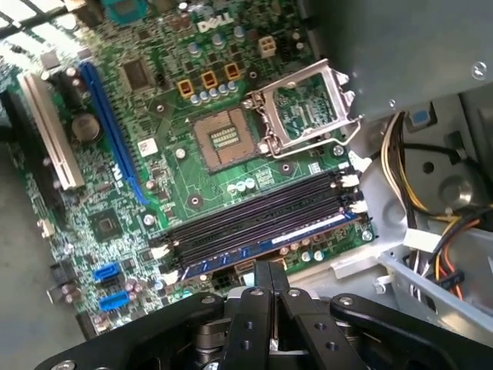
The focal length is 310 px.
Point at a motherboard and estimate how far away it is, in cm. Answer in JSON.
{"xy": [180, 158], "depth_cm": 23.2}
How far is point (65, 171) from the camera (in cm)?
21.6
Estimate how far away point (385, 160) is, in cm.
23.6
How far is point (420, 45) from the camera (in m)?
0.13
